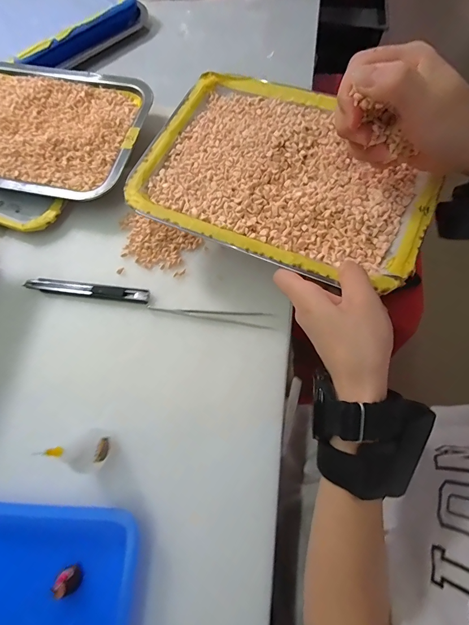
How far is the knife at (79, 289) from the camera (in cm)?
35.3
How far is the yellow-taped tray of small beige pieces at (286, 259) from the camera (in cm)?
30.4
